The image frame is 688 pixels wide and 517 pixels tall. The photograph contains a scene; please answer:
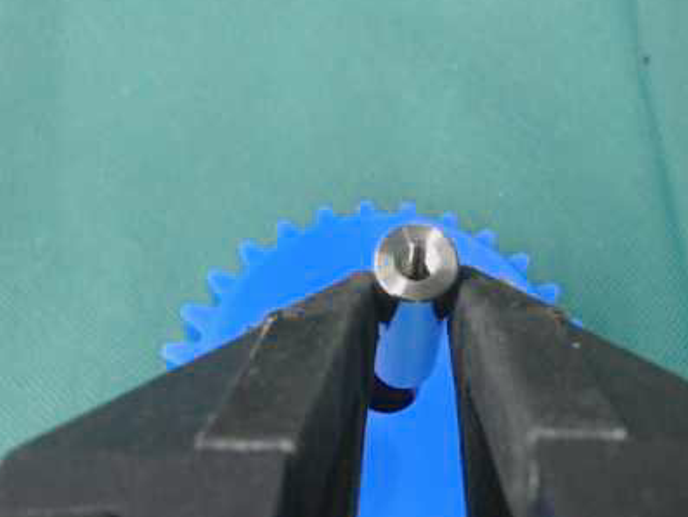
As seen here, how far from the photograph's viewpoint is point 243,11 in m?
0.292

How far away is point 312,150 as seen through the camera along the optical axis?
277 mm

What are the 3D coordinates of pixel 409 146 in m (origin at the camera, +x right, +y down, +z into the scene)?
(0.016, -0.028, 0.278)

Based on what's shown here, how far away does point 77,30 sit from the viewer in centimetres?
28.8

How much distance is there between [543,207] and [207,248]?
8.1 cm

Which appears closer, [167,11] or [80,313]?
[80,313]

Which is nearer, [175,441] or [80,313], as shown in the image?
[175,441]

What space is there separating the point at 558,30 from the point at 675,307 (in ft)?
0.265

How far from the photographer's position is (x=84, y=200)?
0.269 meters

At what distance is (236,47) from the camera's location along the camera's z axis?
0.943 ft

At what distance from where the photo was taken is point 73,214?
0.879ft

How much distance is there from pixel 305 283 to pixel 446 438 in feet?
0.131

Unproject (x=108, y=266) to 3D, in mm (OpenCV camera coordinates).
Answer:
(-54, 2, 263)

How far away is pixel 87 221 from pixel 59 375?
0.124 ft

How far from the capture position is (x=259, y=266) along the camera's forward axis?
21.9 cm

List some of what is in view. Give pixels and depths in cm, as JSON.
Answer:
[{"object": "gear", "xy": [413, 471], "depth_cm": 20.4}, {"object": "shaft", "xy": [418, 262], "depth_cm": 15.7}]

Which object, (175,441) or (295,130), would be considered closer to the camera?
(175,441)

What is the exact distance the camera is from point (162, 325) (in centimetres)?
25.8
